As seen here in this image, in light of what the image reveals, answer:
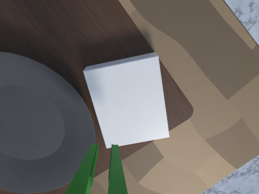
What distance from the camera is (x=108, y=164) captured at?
9.58 inches

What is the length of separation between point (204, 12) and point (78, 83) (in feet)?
0.475

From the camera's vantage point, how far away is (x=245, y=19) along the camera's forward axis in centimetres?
106.1

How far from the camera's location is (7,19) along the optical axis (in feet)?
0.567

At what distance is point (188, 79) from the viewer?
202mm

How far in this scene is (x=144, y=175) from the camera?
25.3 centimetres

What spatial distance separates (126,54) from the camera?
189mm

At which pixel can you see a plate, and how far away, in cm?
(17, 123), 21.1 cm

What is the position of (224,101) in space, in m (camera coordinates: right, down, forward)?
(0.109, 0.005, 0.214)

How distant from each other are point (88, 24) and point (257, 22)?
123.1cm

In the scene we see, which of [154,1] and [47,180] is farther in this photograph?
[47,180]

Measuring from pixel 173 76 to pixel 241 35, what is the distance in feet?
0.249

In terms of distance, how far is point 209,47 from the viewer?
0.190m

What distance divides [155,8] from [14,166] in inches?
9.70

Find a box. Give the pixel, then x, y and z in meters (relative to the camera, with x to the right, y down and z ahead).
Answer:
[129, 99], at (-0.001, 0.003, 0.186)

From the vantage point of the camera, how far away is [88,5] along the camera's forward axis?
0.171m

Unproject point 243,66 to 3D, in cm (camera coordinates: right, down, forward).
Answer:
(12.1, -3.2, 19.8)
